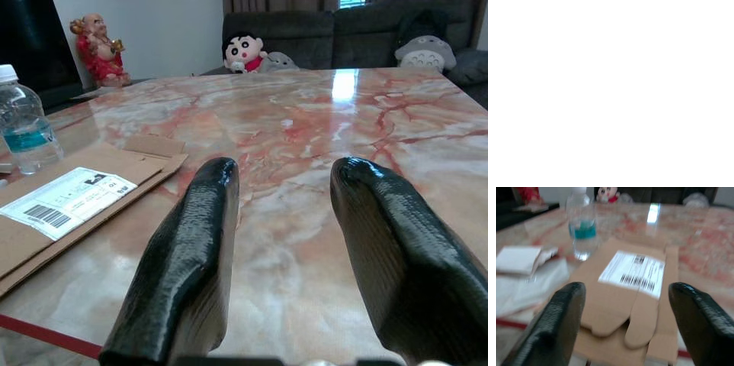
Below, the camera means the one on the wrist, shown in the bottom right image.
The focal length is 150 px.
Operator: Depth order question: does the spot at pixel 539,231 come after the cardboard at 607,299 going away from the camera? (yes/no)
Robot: Yes.
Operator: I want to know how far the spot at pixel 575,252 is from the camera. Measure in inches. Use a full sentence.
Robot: The estimated depth of the spot at pixel 575,252 from the camera is 11 in.
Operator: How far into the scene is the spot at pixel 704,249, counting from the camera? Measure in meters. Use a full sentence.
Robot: The estimated depth of the spot at pixel 704,249 from the camera is 0.40 m.
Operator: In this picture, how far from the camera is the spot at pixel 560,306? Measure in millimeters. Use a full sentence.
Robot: The distance from the camera to the spot at pixel 560,306 is 64 mm.
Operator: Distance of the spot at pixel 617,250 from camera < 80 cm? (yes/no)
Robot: Yes.
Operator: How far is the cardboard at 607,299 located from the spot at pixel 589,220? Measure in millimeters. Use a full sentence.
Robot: The segment joining the cardboard at 607,299 and the spot at pixel 589,220 has a length of 157 mm.
